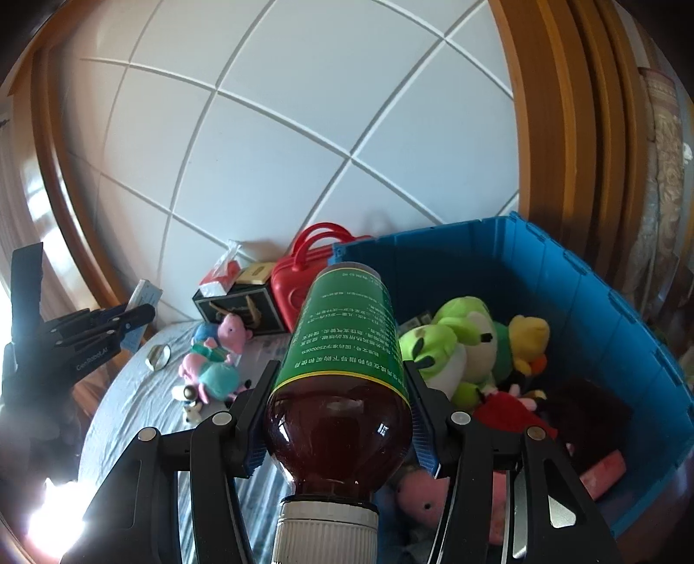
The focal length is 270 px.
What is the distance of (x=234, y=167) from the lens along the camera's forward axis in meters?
0.64

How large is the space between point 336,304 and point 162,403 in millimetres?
834

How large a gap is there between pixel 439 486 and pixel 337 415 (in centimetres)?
25.1

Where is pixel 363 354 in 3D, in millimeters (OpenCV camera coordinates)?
(7, 20, 92)

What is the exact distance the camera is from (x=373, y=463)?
0.237 feet

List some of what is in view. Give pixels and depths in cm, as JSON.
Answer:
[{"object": "green label", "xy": [343, 360], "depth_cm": 8.8}]

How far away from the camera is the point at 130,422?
0.59 meters

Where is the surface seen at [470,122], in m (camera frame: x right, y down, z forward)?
(0.323, -0.435, 0.510)

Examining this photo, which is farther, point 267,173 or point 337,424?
point 267,173

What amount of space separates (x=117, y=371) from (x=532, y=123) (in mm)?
2059

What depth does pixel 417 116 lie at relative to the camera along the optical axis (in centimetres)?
52.4

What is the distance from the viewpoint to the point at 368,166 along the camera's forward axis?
61.8 centimetres

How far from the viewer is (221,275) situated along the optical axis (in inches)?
27.11

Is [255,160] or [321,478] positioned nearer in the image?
[321,478]

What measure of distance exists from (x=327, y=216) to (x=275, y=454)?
0.69 m

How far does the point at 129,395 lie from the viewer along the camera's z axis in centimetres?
69.0

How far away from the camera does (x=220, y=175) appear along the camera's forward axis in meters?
0.65

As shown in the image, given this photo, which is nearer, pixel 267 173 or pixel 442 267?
pixel 442 267
